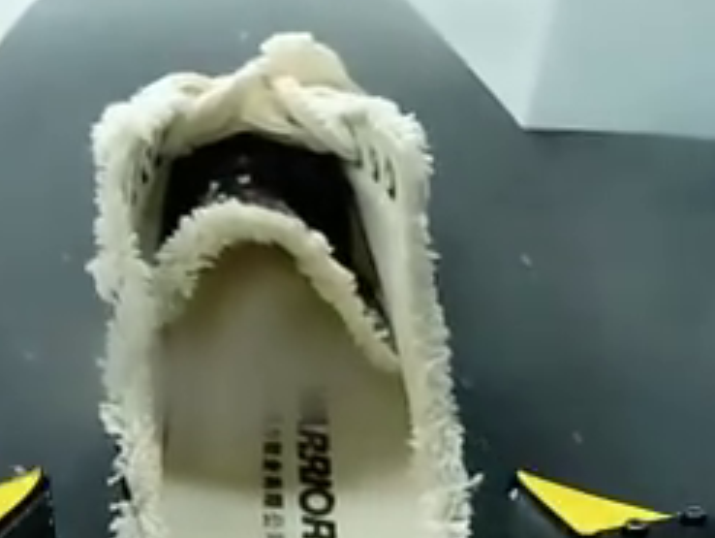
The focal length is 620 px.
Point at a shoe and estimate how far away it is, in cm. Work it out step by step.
Location: (277, 408)
Edges: (102, 415), (450, 383)
Span in the image = sqrt((450 - 102)**2 + (415 - 383)**2) = 349 px
Actual span ~ 7.7 cm
Distance from the camera = focal length * actual span / span in the image = 620 * 7.7 / 349 = 13.7 cm
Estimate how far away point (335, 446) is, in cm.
14.2
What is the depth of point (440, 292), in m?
0.242
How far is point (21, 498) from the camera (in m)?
0.102
